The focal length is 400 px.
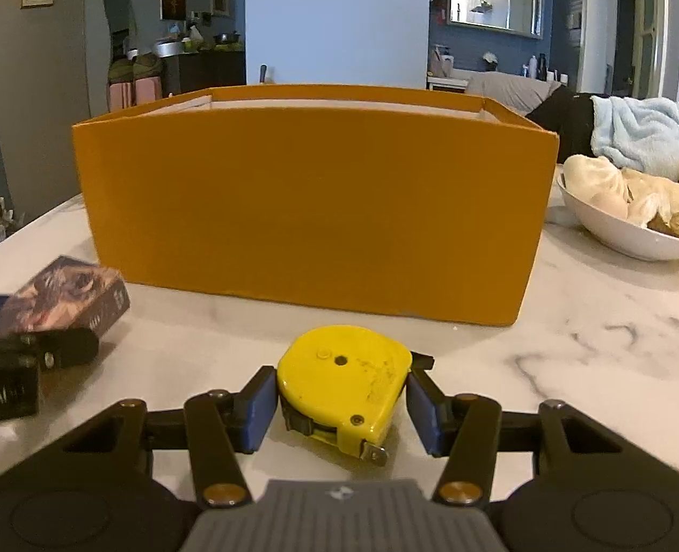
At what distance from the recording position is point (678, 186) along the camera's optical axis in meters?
0.36

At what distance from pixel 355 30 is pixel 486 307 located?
1920 mm

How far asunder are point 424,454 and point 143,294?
210mm

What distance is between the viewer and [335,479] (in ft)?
0.48

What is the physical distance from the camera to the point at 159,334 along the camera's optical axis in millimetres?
223

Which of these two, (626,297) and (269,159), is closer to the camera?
(269,159)

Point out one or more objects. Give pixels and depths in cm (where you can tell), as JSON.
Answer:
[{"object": "stone tabletop", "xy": [592, 350], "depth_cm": 21.1}, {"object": "open cardboard box", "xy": [313, 210], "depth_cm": 21.4}, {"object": "rounded plastic tape measure", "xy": [345, 380]}, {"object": "fluffy towel", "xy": [647, 130], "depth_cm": 56.6}, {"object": "round bowls", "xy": [625, 235], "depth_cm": 29.2}]

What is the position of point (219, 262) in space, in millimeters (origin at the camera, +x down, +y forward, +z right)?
(-8, 244, -74)

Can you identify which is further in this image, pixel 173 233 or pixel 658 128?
pixel 658 128

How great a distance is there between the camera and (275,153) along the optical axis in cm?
20.2

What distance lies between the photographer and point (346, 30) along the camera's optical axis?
172.1cm

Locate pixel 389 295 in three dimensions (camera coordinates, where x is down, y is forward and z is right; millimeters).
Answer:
(11, 234, 29)

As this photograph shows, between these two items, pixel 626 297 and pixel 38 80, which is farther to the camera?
pixel 38 80

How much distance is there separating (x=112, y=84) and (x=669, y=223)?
312.5cm

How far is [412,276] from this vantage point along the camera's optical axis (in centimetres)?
22.4

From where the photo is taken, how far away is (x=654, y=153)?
21.07 inches

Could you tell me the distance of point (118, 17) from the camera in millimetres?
2114

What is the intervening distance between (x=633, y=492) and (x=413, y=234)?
0.17 metres
